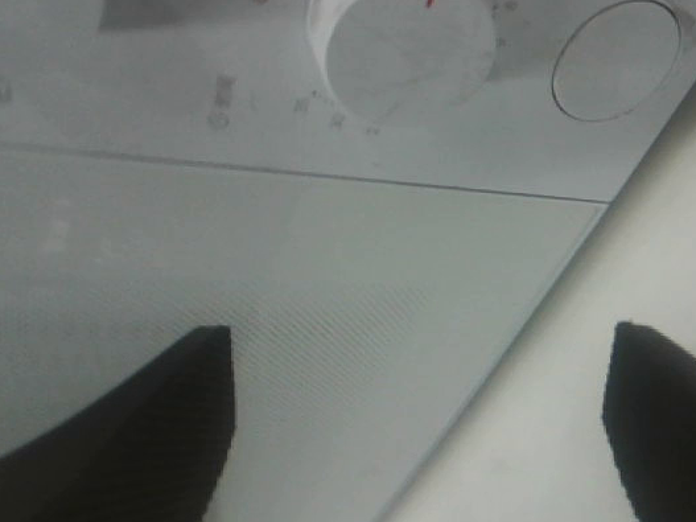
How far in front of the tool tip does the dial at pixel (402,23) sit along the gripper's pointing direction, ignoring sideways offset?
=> 0.029 metres in the pointing direction.
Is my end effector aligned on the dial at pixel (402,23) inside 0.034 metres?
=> Nope
